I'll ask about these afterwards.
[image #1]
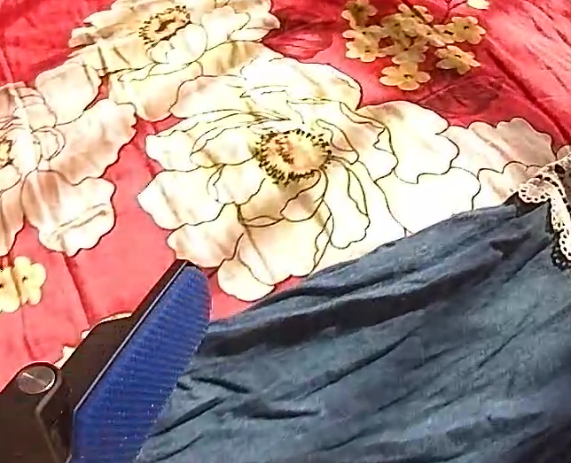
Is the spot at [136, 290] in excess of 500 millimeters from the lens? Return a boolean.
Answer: False
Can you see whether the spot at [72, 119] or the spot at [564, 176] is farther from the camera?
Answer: spot at [72, 119]
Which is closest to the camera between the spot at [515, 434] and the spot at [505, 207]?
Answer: spot at [515, 434]
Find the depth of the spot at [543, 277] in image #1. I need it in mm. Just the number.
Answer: 243
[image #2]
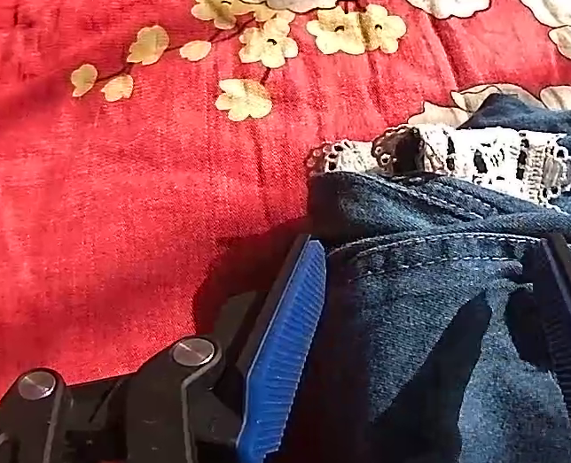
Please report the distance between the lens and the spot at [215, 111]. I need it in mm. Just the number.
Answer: 216
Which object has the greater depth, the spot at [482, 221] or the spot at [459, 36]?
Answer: spot at [459, 36]
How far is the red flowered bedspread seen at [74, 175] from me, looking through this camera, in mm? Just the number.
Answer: 208
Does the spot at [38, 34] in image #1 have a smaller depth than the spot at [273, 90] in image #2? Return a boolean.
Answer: False
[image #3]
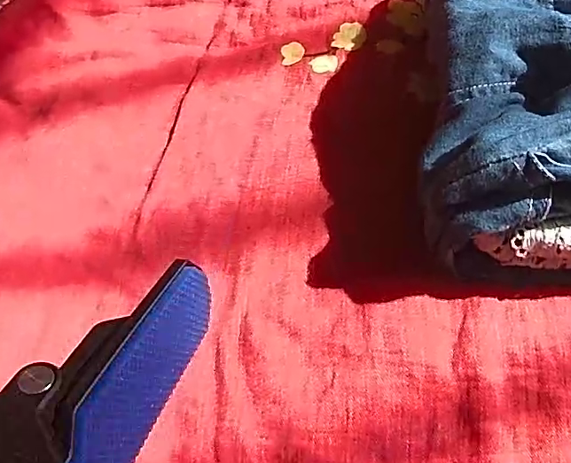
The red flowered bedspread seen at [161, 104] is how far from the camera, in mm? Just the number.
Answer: 281
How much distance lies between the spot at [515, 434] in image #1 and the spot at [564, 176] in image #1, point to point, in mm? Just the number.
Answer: 136
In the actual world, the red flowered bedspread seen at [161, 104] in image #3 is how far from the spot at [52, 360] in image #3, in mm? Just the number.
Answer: 144
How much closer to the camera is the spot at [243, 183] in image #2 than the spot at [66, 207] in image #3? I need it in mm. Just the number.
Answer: 49
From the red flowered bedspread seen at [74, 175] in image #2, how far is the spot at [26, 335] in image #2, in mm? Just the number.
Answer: 66
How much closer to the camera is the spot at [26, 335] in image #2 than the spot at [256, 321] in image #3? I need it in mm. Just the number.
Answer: 31
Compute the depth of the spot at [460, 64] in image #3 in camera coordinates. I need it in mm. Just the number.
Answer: 209
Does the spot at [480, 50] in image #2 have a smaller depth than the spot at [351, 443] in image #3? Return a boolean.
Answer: False
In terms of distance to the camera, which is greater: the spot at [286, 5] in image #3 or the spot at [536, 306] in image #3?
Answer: spot at [286, 5] in image #3
